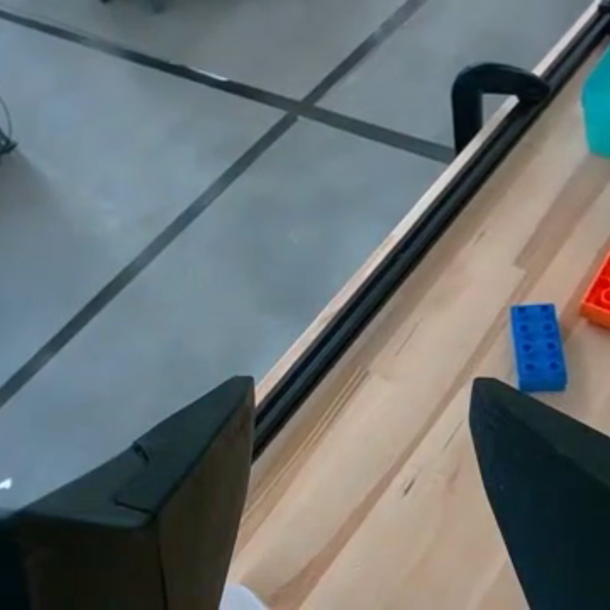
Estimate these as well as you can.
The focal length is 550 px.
* **side offset the blue block near (534, 327):** 143 mm to the right.
